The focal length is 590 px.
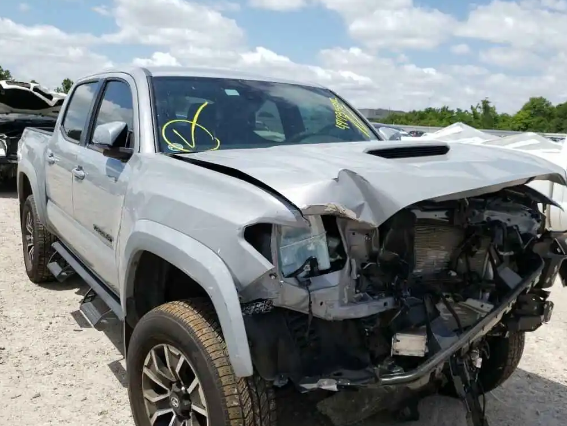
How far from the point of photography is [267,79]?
4073 mm

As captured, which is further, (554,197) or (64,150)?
(554,197)

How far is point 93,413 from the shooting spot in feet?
11.0

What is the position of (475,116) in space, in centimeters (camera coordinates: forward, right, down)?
(4107, 1340, -677)

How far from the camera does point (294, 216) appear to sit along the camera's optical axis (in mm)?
2179

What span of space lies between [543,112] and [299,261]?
40027mm

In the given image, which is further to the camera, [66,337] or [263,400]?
[66,337]

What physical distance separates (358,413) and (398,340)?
45cm

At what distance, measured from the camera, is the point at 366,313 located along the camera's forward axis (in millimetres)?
2361

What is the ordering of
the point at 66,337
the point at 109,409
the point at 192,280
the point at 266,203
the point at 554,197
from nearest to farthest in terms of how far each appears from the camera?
the point at 266,203 → the point at 192,280 → the point at 109,409 → the point at 66,337 → the point at 554,197

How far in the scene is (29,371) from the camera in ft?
12.7

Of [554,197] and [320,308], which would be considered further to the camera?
[554,197]

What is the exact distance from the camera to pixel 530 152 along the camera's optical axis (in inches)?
295

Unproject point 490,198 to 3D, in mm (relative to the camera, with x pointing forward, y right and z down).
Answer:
(3075, 1085, -78)

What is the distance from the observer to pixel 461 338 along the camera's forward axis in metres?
2.42

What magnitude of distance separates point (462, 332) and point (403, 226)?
52 cm

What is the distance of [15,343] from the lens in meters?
4.27

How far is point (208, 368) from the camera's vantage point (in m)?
2.34

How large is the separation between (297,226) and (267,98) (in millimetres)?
1804

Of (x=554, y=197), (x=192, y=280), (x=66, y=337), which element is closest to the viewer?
(x=192, y=280)

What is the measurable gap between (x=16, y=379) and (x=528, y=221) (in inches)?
125

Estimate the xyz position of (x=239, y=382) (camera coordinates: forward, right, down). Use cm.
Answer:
(231, -17, 66)

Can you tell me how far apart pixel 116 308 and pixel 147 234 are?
36.3 inches
